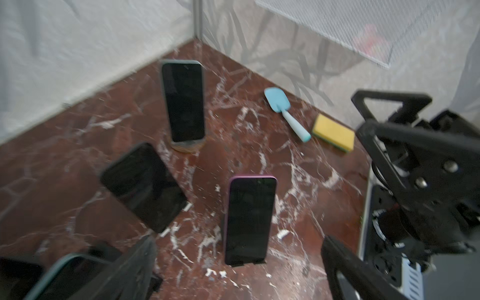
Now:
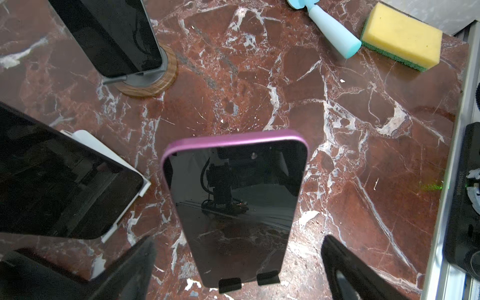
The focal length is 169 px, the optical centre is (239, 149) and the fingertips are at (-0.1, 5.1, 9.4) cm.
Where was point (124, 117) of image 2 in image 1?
[173, 163]
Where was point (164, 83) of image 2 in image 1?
[199, 146]
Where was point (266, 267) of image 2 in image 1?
[257, 256]
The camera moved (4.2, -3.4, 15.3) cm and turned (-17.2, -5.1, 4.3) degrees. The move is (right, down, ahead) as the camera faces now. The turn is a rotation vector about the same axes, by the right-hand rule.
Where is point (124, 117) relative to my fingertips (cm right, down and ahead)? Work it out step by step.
Match in image 1: (173, 163)
Lens distortion: small
Corrected for the turn = (173, 163) rotated by (17.2, 5.1, -4.3) degrees = (188, 116)
Disparity in x = 188 − 124 = 64 px
Pixels from centre = 188 − 239 = -51 px
Depth = (focal length × move right − pixels from centre × move ahead) / disparity = (169 × 4.2 − (-51) × 15.3) / 64 = (709.8 − (-780.3)) / 64 = 1490.1 / 64 = 23.3 cm
Right of the camera ≈ -15.9 cm
Down from the camera ≈ -4.1 cm
From the fingertips = (right, down, depth) − fingertips = (-15.9, -4.1, 23.3) − (-0.1, 5.1, 9.4) = (-15.8, -9.2, 13.9) cm
Would the fingertips close on that exact spot? no
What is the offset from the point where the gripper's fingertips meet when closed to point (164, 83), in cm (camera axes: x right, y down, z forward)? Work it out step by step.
Match in image 1: (199, 146)
Lens distortion: small
Corrected for the turn = (199, 146) rotated by (17.2, 5.1, -4.3) degrees = (211, 97)
Disparity in x = 211 − 164 = 47 px
Pixels from centre = 211 − 239 = -28 px
Depth = (focal length × move right − pixels from centre × move ahead) / disparity = (169 × 4.2 − (-28) × 15.3) / 47 = (709.8 − (-428.4)) / 47 = 1138.2 / 47 = 24.2 cm
Right of the camera ≈ -10.8 cm
Down from the camera ≈ -8.9 cm
From the fingertips = (right, down, depth) − fingertips = (-10.8, -8.9, 24.2) − (-0.1, 5.1, 9.4) = (-10.7, -14.0, 14.8) cm
Would the fingertips close on that exact spot? no
